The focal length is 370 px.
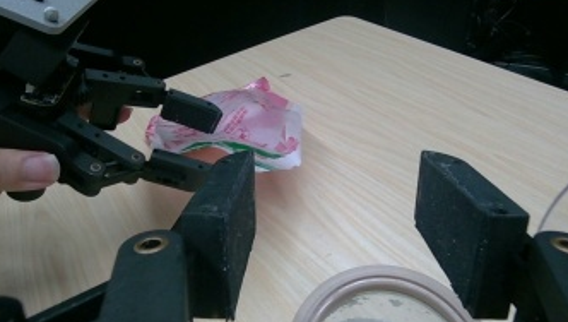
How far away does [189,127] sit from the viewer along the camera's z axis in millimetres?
277

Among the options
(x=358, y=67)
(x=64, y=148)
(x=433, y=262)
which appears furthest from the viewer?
(x=358, y=67)

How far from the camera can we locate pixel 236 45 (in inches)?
50.77

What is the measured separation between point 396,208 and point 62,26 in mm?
257

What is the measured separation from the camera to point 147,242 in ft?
0.227

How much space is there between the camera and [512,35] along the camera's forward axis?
169.4cm

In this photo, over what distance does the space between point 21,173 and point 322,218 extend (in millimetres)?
204

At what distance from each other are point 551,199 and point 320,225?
196 mm

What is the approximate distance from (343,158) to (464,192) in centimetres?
28.7

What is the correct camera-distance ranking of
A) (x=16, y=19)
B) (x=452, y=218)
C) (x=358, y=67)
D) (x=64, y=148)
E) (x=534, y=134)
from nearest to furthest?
(x=452, y=218) < (x=16, y=19) < (x=64, y=148) < (x=534, y=134) < (x=358, y=67)

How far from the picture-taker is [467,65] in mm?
482

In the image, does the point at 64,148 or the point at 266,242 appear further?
the point at 266,242

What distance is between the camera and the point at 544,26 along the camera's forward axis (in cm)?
149.3

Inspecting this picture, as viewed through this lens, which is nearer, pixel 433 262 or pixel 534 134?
pixel 433 262

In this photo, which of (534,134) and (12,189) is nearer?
(12,189)

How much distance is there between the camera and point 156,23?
40.94 inches

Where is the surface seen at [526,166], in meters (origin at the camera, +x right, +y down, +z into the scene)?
(0.225, 0.006, 0.332)

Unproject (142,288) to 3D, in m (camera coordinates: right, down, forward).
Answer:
(-0.021, 0.019, 0.058)

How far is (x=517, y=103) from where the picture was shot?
0.408 metres

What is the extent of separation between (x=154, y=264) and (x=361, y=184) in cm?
28.5

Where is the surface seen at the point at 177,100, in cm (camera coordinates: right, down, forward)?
(-7.5, -4.3, 26.6)

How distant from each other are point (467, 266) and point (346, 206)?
0.242 meters

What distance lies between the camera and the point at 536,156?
1.113 ft
